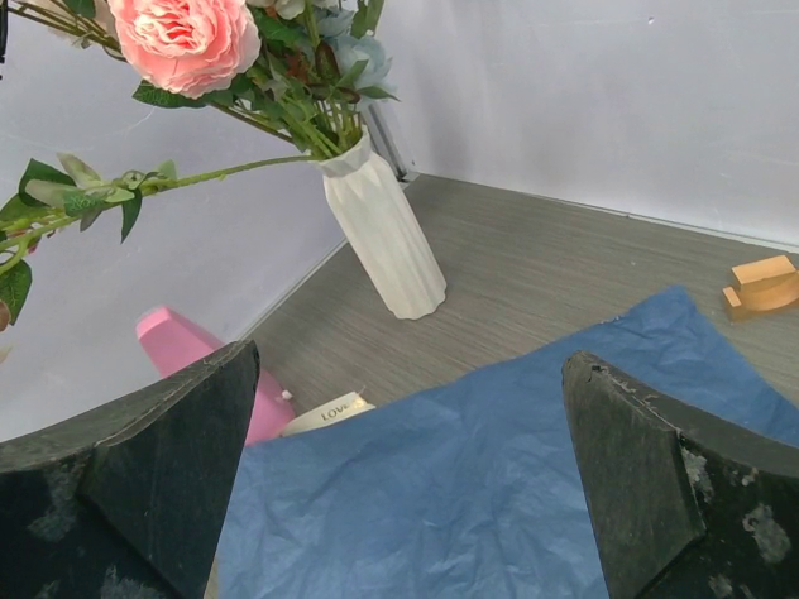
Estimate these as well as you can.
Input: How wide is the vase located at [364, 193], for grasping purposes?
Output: About 7.9 centimeters across.
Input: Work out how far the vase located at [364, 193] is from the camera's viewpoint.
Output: Around 57.1 centimeters.
